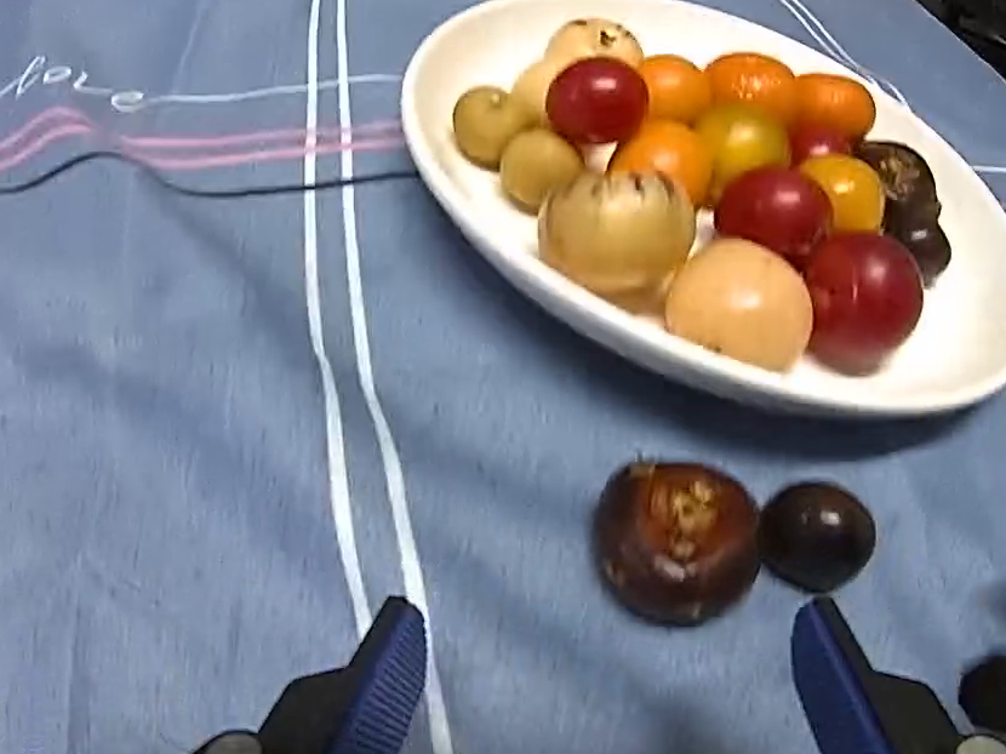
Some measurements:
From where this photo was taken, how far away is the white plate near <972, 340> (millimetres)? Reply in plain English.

In this image, the depth of the white plate near <972, 340> is roughly 252 millimetres.

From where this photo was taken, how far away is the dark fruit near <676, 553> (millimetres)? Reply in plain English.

In this image, the depth of the dark fruit near <676, 553> is roughly 162 millimetres.

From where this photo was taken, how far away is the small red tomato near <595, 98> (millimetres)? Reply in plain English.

In this image, the depth of the small red tomato near <595, 98> is roughly 220 millimetres.

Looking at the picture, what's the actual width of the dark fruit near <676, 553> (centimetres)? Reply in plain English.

The breadth of the dark fruit near <676, 553> is about 3.7 centimetres.

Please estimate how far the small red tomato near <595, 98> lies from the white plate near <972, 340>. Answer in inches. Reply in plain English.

The vector from the small red tomato near <595, 98> to the white plate near <972, 340> has a length of 6.3 inches.

